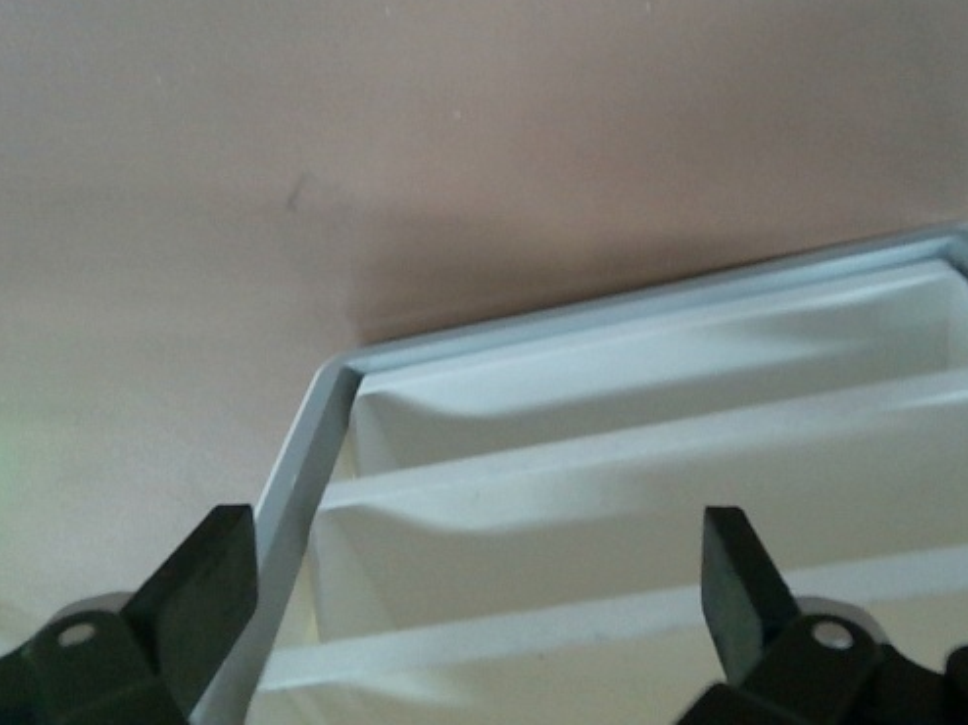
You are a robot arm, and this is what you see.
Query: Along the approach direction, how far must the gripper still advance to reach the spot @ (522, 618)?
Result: 3.7 cm
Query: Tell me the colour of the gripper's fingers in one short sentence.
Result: The gripper's fingers are black.
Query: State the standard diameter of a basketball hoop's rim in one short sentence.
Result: A standard basketball rim is 18 inches (about 46 cm) in diameter.
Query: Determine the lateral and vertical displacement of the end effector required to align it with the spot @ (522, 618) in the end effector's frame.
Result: 0.9 cm right; 3.7 cm down
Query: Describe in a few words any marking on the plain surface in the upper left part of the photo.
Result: A small, faint dark smudge
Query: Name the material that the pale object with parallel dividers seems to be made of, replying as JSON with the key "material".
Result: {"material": "plastic"}
